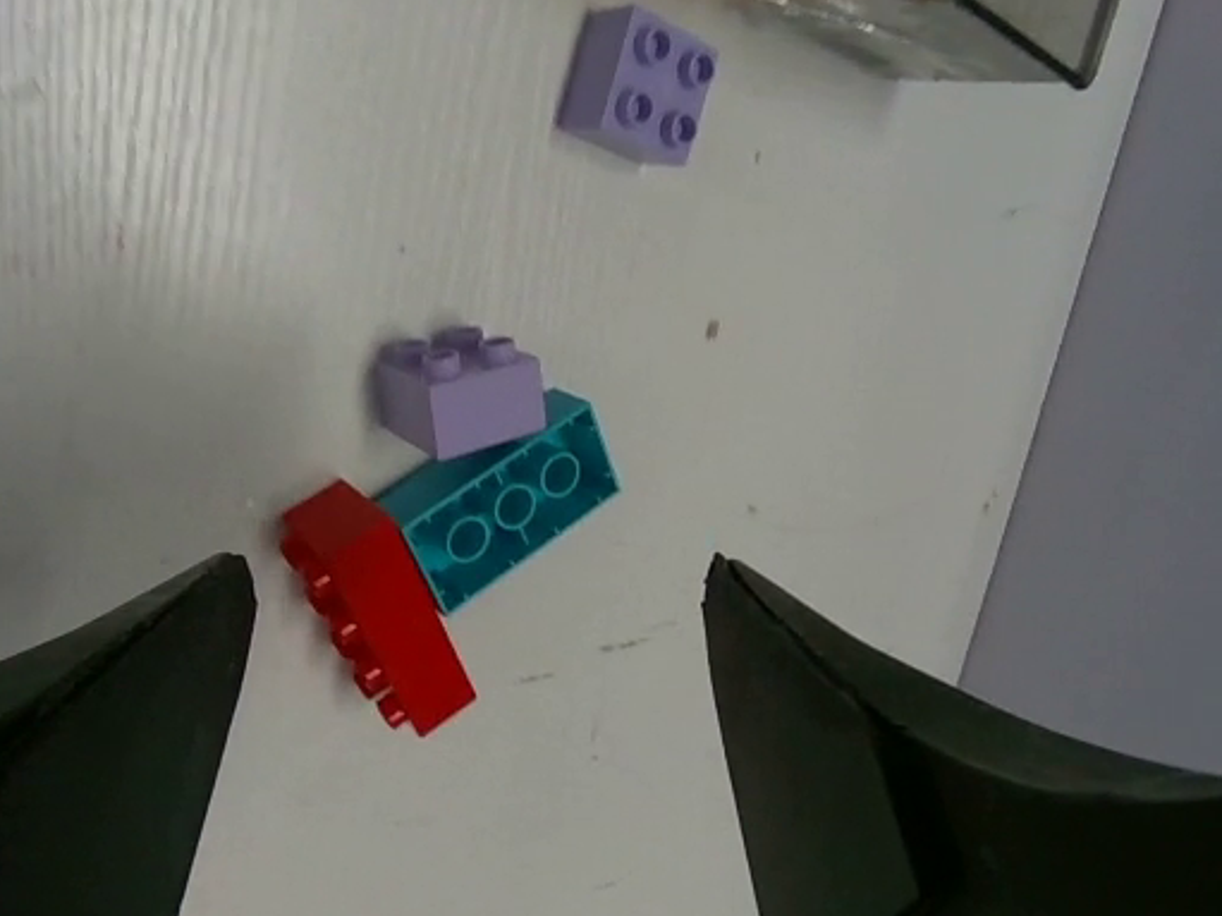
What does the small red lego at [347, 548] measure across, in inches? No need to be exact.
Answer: 1 in.
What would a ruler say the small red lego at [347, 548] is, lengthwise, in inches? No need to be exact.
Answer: 3 in.
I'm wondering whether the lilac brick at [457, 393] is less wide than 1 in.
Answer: No.
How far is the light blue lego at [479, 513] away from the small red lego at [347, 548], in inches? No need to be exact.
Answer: 2 in.
